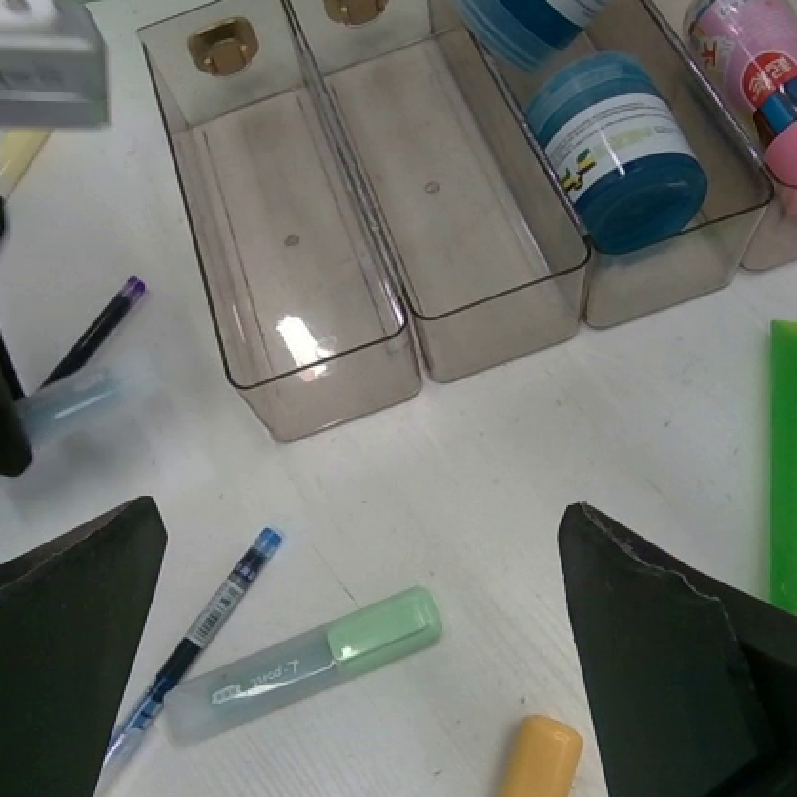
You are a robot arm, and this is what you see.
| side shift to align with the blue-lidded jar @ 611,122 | 9.8 cm to the right. |
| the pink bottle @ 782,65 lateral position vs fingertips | 18.6 cm to the right. |
